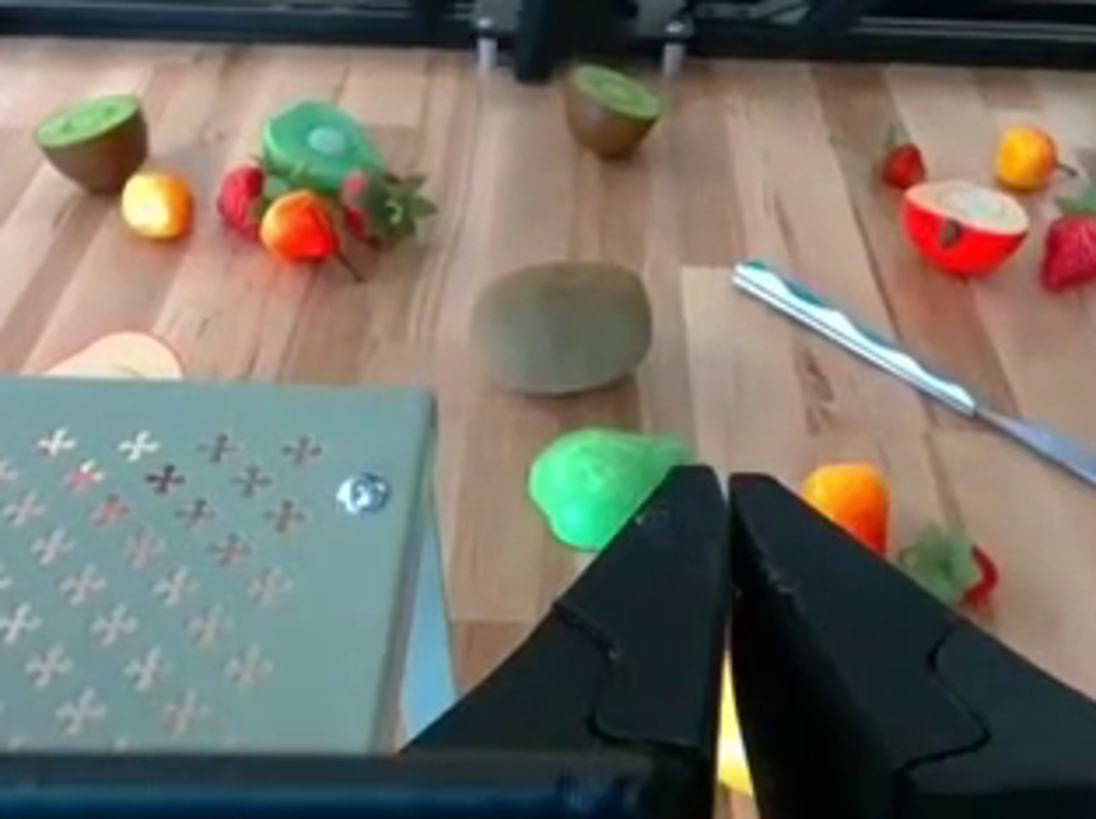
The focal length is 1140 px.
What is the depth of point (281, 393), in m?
0.230
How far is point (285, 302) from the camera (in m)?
0.486
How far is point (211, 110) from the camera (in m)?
0.602
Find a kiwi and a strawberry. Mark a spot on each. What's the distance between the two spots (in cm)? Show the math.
Kiwi: at (92, 138), depth ≈ 51.8 cm
Strawberry: at (1087, 232), depth ≈ 51.0 cm
Difference in the image plane ≈ 45.5 cm
Depth difference = 51.8 − 51.0 = 0.8 cm
Straight-line distance = √(difference in the image plane² + depth difference²) = √(45.5² + 0.8²) = 45.5 cm
